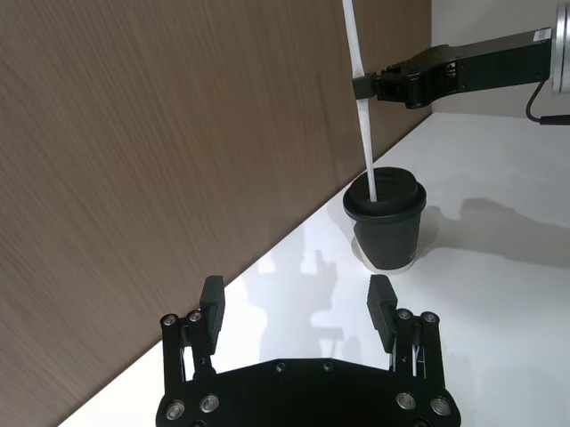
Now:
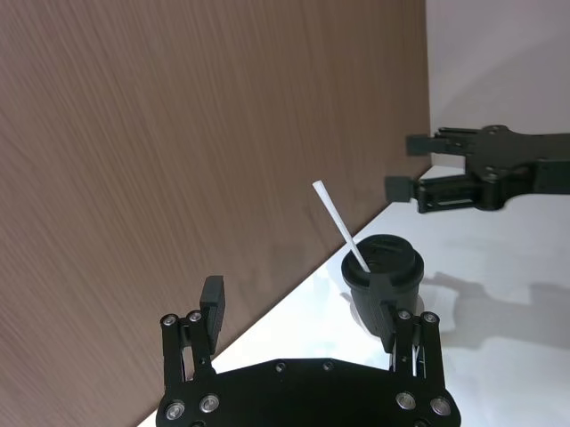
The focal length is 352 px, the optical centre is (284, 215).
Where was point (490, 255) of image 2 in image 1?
[490, 194]
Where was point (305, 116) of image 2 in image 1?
[305, 49]
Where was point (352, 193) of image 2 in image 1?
[352, 135]
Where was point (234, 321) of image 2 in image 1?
[235, 260]
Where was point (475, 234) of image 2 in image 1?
[476, 174]
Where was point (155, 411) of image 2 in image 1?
[161, 341]
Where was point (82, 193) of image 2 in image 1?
[77, 116]
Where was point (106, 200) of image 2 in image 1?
[102, 126]
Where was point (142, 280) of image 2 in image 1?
[143, 211]
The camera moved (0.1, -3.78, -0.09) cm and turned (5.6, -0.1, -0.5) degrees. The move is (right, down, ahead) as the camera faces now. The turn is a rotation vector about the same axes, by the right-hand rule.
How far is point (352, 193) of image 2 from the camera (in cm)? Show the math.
Same point in image 1: (352, 135)
Lens distortion: small
With the camera's turn undone = (352, 135) rotated by (-5.6, 0.1, 0.5) degrees = (352, 171)
Shift in y = 171 − 193 = -22 px
Pixels from centre = 171 − 215 = -44 px
Depth = (focal length × move down − pixels from centre × move ahead) ÷ shift = (352 × (-3.78) − (-44) × (-0.09)) ÷ (-22) = (-1330.56 − 3.96) ÷ (-22) = -1334.52 ÷ (-22) = 60.7 cm
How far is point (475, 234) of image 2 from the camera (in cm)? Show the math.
Same point in image 1: (476, 174)
Lens distortion: small
With the camera's turn undone = (476, 174) rotated by (-5.6, 0.1, 0.5) degrees = (476, 210)
Shift in y = 210 − 234 = -24 px
Pixels from centre = 210 − 215 = -5 px
Depth = (focal length × move down − pixels from centre × move ahead) ÷ shift = (352 × (-3.78) − (-5) × (-0.09)) ÷ (-24) = (-1330.56 − 0.45) ÷ (-24) = -1331.01 ÷ (-24) = 55.5 cm
